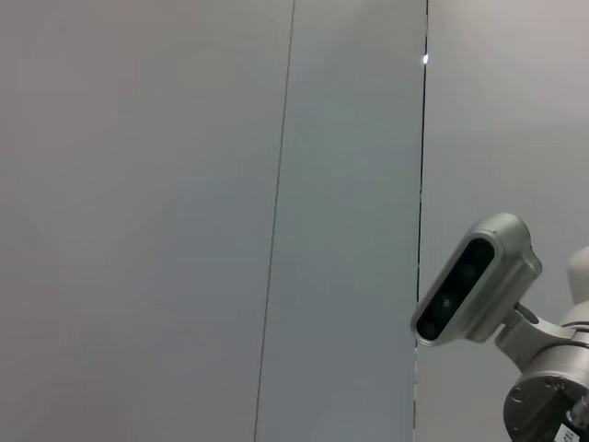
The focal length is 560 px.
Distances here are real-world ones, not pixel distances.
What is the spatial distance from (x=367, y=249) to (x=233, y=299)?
25.9 centimetres

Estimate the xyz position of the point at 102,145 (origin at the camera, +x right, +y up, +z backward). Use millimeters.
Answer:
(-157, 67, -478)

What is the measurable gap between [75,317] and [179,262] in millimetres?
111

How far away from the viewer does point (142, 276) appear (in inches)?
19.70

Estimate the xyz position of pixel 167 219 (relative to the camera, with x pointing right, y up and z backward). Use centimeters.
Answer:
(-11.3, 0.4, -52.4)

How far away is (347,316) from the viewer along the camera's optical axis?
2.427 feet

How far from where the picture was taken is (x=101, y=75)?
0.48 meters

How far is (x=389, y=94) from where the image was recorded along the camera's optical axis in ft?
2.74

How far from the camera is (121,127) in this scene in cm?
49.3

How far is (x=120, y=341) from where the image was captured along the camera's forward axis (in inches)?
18.96

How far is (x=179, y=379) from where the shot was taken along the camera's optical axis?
0.53 meters

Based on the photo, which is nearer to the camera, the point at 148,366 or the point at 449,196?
the point at 148,366

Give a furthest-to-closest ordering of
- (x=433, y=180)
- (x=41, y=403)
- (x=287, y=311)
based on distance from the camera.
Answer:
(x=433, y=180)
(x=287, y=311)
(x=41, y=403)

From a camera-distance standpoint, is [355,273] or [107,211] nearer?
[107,211]

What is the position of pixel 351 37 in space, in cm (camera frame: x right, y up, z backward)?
(8.5, 25.3, -76.6)

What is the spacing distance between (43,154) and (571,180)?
673mm

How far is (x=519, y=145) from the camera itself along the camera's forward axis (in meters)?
0.83

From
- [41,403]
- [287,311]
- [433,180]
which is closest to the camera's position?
[41,403]

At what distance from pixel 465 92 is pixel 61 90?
63.5 cm

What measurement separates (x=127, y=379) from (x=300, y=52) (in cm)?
42.5

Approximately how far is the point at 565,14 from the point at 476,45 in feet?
0.42

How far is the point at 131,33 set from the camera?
50.6 cm

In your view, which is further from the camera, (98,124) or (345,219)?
(345,219)
